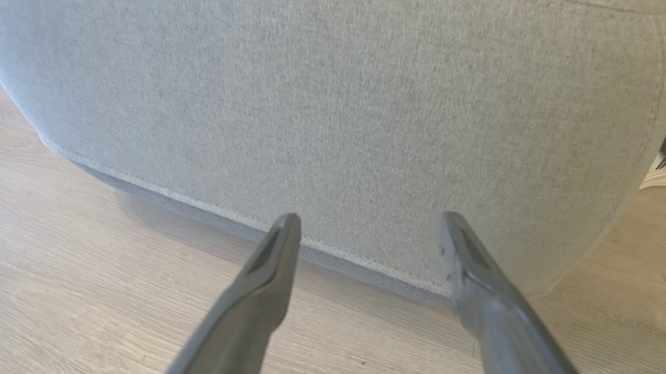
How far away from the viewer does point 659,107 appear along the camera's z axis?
0.163 meters

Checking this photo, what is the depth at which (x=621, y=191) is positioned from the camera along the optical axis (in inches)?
7.42

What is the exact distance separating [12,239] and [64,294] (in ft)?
0.374

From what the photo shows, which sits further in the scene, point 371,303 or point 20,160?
point 20,160

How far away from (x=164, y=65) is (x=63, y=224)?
0.331 m

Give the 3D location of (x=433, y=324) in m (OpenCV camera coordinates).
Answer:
(0.107, 0.148, 0.375)

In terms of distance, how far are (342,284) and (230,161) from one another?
8.02 inches

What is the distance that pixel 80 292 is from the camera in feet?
1.319

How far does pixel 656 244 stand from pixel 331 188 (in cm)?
51.2

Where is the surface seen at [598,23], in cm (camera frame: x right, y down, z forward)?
(12.3, -7.7, 14.8)

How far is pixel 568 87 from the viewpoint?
15.7 cm

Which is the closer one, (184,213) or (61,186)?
(184,213)

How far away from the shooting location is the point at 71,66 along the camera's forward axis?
0.282m

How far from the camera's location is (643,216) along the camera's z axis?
48.4 cm

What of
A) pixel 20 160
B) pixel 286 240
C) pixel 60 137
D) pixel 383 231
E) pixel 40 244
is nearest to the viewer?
pixel 286 240

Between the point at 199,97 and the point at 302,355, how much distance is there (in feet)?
0.840

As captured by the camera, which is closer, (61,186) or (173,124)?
(173,124)

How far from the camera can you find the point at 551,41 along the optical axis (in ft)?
0.499

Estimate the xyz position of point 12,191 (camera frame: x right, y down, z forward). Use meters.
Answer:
(-0.410, 0.006, 0.498)

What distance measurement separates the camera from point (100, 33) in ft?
0.819

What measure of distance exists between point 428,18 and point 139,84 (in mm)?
204

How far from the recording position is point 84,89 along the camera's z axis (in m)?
0.292

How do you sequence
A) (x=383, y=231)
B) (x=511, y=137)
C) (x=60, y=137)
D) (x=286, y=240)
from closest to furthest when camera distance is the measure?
(x=286, y=240) → (x=511, y=137) → (x=383, y=231) → (x=60, y=137)
